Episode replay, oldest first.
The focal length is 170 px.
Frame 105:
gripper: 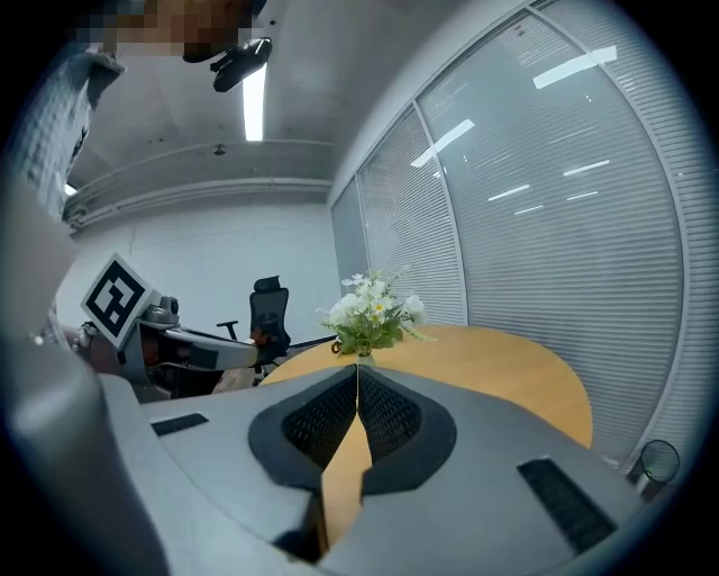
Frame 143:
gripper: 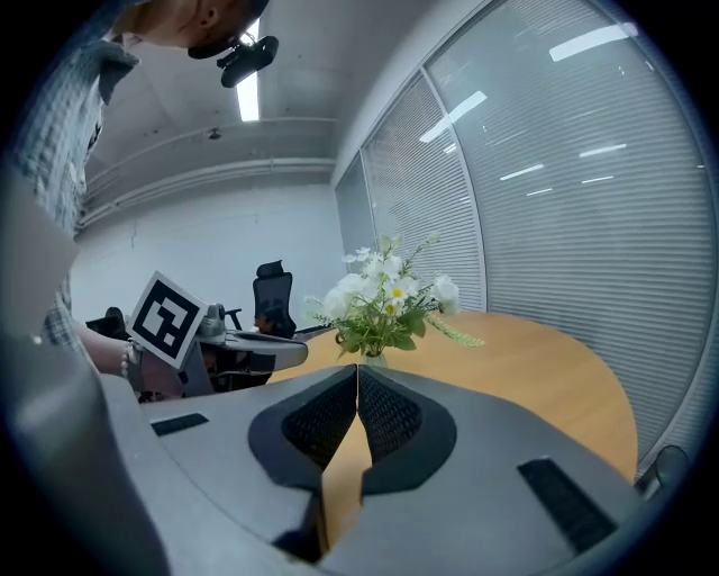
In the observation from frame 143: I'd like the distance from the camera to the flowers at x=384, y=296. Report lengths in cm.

~18.0 cm.

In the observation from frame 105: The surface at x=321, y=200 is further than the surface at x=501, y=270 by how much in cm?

~223.5 cm.

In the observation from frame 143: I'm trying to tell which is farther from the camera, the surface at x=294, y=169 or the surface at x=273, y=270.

The surface at x=294, y=169.

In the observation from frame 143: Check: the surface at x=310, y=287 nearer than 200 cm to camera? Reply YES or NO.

NO.

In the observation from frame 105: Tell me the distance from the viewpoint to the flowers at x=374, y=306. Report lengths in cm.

~27.6 cm.

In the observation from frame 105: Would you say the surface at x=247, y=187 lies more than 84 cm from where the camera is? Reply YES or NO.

YES.

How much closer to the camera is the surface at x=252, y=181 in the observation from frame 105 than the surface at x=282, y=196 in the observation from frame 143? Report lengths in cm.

46.7 cm.

